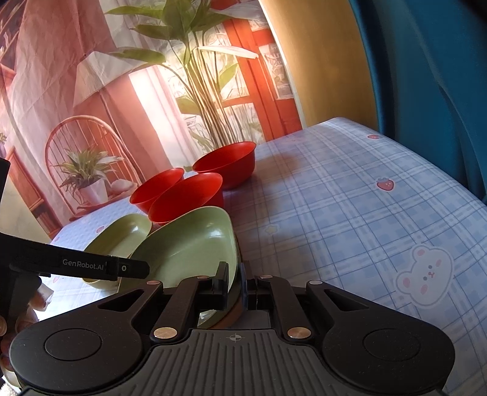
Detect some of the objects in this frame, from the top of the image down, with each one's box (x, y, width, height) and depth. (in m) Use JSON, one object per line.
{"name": "printed backdrop cloth", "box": [43, 118, 444, 277], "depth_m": 0.255}
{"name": "red bowl", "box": [192, 141, 65, 49], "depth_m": 0.336}
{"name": "red bowl", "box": [130, 168, 54, 46], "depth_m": 0.422}
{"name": "red bowl", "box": [149, 173, 74, 51], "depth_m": 0.355}

